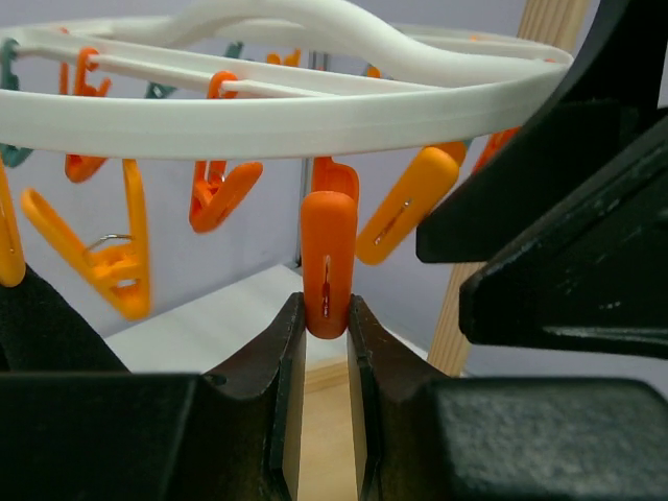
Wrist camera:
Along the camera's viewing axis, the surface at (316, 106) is 10.9 cm out.
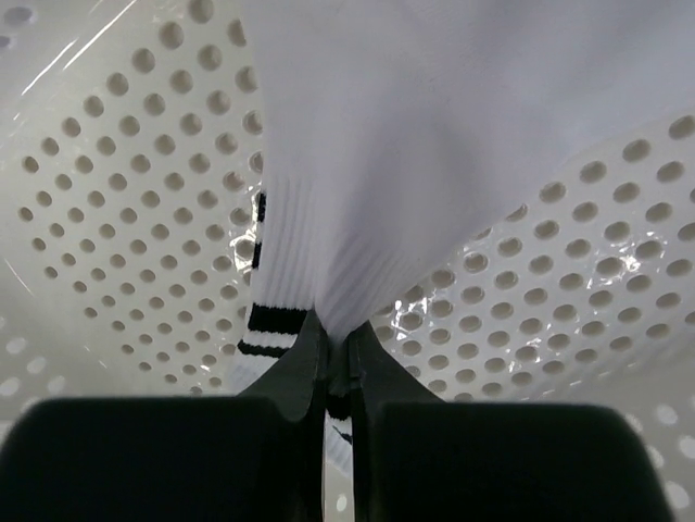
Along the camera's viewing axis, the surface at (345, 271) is 13.2 cm out.
